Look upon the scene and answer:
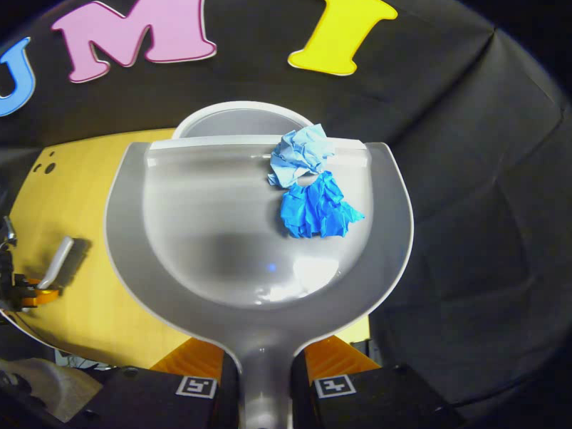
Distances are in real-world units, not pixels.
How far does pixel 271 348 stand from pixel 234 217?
102mm

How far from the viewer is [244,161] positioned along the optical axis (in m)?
0.165

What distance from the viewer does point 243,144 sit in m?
0.161

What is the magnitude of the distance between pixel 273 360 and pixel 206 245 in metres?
0.097

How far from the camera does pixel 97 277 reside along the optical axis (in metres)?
0.355

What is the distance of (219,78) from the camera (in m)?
0.411

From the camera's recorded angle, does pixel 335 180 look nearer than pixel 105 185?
Yes

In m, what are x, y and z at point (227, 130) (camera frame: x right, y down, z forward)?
(-0.096, -0.163, 0.355)

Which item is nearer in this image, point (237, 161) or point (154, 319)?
point (237, 161)

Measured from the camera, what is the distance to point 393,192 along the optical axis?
0.153m

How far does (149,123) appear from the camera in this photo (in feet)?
1.784

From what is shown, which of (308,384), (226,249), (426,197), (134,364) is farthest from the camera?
(426,197)

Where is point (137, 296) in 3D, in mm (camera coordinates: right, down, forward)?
(-75, 48, 91)

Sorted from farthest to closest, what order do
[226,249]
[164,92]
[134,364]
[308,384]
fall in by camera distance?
1. [164,92]
2. [134,364]
3. [226,249]
4. [308,384]

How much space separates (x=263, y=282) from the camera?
147 mm

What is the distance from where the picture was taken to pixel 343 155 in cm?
17.5

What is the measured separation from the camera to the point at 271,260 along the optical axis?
0.154 metres

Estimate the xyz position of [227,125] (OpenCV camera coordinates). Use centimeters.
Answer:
(-9.5, -17.4, 35.1)

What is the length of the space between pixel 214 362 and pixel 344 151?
18.3 cm

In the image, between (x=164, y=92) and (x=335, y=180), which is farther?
(x=164, y=92)

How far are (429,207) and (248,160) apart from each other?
1.980ft

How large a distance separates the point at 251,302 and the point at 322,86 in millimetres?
533

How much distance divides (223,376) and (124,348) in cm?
43.2
